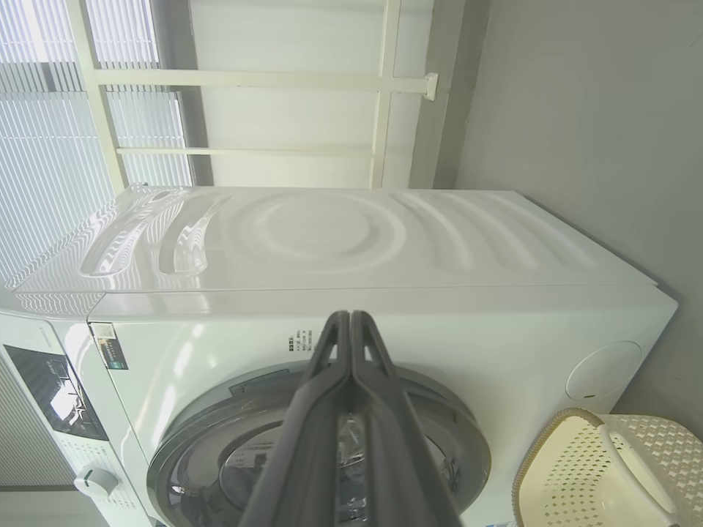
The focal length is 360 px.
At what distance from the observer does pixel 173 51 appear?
3.967ft

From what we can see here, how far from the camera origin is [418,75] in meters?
1.315

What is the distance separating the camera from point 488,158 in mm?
1027

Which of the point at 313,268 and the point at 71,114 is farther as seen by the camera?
the point at 71,114

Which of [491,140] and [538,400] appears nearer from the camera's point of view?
[538,400]

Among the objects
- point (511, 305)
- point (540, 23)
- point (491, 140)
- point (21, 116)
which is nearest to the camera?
point (511, 305)

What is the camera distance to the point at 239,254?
50.2 centimetres

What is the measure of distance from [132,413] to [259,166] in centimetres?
111.9

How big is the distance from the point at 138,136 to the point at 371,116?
84.6 centimetres

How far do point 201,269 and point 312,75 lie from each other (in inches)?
38.05

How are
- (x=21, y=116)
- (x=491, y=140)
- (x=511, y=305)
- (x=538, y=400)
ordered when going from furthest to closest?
(x=21, y=116) > (x=491, y=140) > (x=538, y=400) > (x=511, y=305)

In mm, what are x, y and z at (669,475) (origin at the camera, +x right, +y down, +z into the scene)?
(344, 228, 366)

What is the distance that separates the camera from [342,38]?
1246mm

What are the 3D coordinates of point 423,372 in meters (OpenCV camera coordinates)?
(0.089, 0.138, 0.447)

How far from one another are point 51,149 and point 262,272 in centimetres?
138.1

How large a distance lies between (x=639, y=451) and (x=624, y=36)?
0.608m

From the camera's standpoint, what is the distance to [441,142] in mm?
1189

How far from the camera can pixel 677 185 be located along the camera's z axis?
487 mm

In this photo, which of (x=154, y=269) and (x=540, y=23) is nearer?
(x=154, y=269)

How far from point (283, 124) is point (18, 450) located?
8.074ft

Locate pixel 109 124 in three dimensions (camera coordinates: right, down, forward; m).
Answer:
(-0.791, -0.453, 1.160)

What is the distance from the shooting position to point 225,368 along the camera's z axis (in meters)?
0.406

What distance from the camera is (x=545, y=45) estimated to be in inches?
30.97
